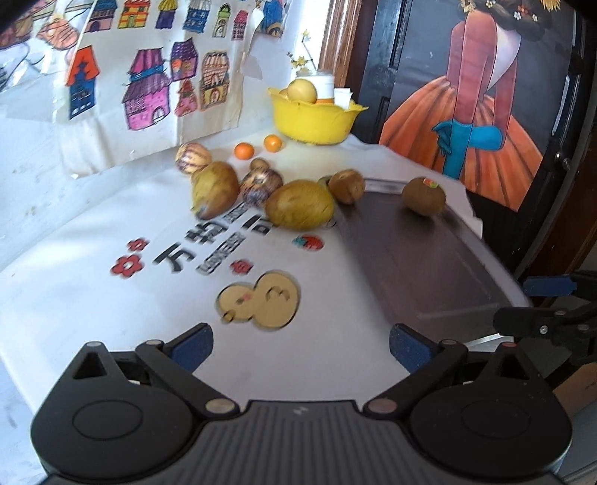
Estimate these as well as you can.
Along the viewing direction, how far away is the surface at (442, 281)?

10.5 inches

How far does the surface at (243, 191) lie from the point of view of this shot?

11.5 inches

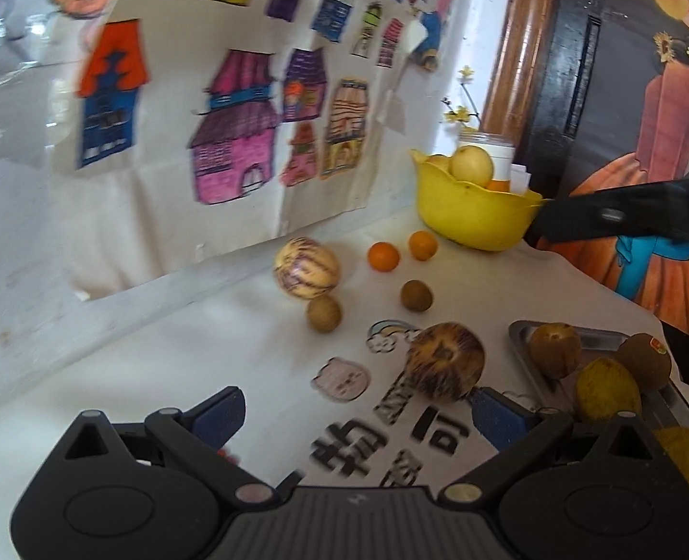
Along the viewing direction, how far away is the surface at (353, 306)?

11.9 inches

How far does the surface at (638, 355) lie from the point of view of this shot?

9.5 inches

